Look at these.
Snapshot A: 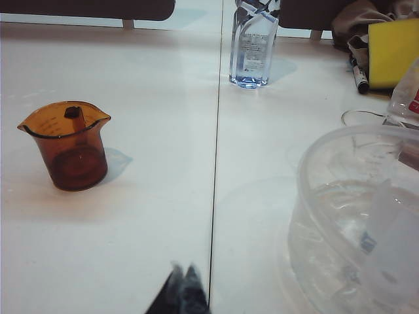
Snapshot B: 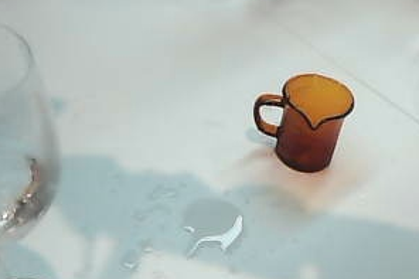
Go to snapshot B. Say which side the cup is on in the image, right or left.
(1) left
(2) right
(2) right
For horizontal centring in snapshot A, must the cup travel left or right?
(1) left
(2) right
(2) right
